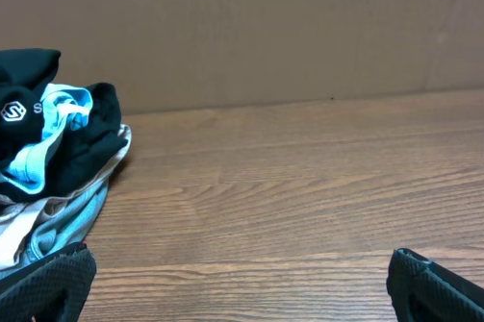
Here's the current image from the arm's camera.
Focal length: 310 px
1. How far are you from the cloth at 65,100? Measure from the fingertips.
341 mm
